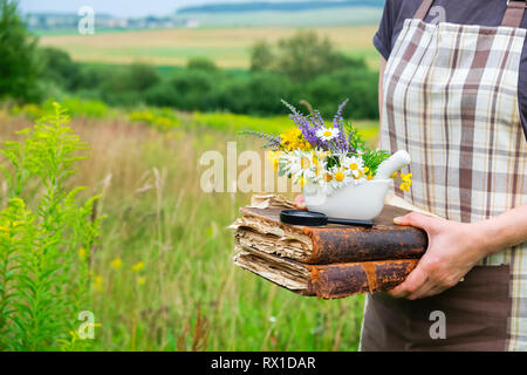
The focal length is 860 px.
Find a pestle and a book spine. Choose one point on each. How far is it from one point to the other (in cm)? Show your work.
Pestle: pixel (392, 164), depth: about 143.6 cm
Book spine: pixel (365, 244), depth: about 137.4 cm
Gap in the image plane: about 14.0 cm
Depth gap = 143.6 - 137.4 = 6.2 cm
Total distance = sqrt(gap in the image plane^2 + depth gap^2) = sqrt(14.0^2 + 6.2^2) = 15.3 cm
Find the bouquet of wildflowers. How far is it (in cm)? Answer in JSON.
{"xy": [324, 152], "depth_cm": 140.8}
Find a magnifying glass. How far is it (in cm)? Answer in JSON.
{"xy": [316, 219], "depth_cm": 135.7}
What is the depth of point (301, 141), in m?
1.430
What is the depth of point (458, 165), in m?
1.523
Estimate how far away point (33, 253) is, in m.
1.732
